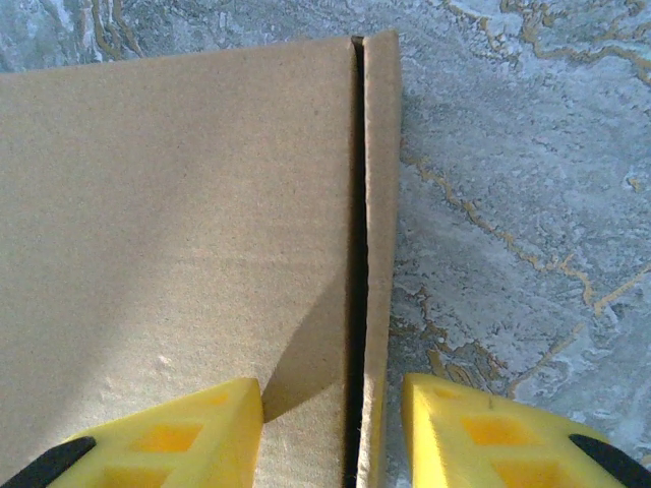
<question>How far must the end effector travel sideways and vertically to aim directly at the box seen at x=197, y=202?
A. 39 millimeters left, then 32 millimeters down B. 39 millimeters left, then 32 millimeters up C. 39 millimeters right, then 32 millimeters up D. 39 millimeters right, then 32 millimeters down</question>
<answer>B</answer>
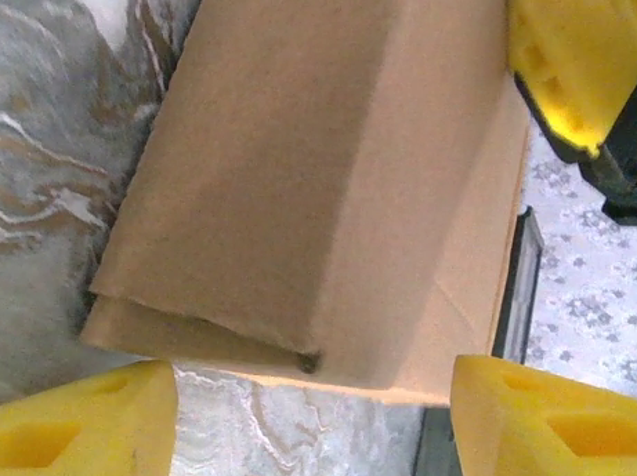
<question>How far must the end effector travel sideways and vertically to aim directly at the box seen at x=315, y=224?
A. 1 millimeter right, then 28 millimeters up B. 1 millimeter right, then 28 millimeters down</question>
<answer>A</answer>
